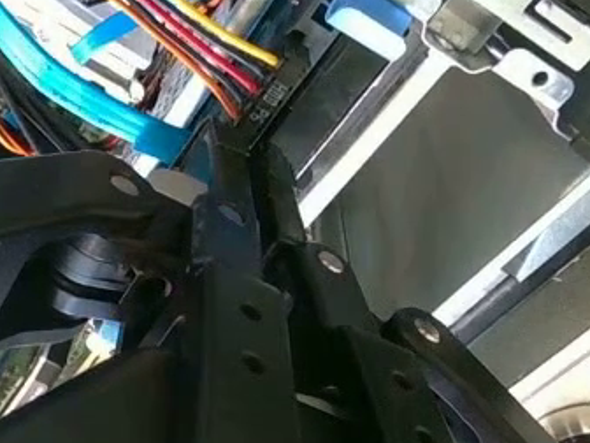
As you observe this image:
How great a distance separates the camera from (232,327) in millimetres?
90

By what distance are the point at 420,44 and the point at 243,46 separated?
0.04 metres

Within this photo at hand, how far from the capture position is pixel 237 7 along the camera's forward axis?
156 millimetres

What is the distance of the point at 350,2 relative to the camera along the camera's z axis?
0.14m

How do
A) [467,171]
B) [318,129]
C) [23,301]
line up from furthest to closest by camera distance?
[467,171] > [318,129] > [23,301]

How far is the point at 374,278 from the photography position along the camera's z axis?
257 millimetres

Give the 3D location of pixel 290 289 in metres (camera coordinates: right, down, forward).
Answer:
(-0.001, 0.012, 0.127)

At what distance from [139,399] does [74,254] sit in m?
0.04

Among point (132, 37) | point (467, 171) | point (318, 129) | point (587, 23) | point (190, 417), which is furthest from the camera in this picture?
point (132, 37)

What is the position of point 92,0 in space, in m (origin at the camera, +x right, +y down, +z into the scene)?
(-0.046, -0.050, 0.153)

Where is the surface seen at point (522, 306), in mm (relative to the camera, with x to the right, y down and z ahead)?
(51, 19, 167)

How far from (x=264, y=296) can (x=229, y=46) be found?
0.220 ft

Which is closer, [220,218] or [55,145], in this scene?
[220,218]

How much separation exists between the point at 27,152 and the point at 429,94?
0.17 meters

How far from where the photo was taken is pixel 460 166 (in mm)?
234

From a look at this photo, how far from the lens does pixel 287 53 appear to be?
0.15 metres

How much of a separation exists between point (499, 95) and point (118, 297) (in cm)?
16.1

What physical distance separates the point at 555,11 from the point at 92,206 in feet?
0.29

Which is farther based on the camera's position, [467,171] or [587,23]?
[467,171]

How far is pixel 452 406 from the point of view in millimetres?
115

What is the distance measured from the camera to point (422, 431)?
0.302 feet

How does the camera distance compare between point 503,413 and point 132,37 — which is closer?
point 503,413

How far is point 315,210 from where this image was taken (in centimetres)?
17.3
